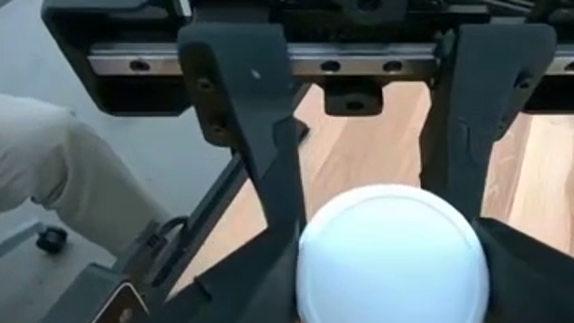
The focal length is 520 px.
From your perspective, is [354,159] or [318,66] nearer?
[318,66]

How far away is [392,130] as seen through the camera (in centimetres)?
41.2

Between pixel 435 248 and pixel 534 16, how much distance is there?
0.101 m

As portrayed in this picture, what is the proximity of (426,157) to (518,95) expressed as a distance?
3.4cm

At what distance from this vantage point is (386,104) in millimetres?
430

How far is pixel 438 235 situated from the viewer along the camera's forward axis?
9.6cm

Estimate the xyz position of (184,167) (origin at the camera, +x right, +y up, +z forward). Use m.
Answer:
(-0.275, -0.014, 1.449)

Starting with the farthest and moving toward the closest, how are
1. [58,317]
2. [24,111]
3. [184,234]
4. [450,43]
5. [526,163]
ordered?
[24,111] > [526,163] > [184,234] > [58,317] > [450,43]

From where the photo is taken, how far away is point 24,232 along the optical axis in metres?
1.260

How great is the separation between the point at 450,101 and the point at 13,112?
0.723 m

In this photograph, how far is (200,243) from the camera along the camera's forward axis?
0.351m

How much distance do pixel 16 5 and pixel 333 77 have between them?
2206 mm

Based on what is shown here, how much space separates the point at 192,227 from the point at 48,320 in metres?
0.114

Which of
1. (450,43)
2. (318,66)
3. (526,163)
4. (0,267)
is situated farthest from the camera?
(0,267)

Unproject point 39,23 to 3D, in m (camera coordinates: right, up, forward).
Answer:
(-0.899, 0.507, 1.958)

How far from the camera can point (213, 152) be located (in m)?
1.479

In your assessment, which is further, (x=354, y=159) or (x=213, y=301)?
(x=354, y=159)

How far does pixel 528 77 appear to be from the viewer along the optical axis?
0.471 feet

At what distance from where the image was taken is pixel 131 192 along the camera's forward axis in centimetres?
85.0

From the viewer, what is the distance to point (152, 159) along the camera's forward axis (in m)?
1.472

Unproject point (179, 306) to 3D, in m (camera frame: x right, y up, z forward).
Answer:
(-0.014, -0.019, 0.069)

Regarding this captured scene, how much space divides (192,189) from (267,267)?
1.337 meters

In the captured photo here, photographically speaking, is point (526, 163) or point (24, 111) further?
point (24, 111)
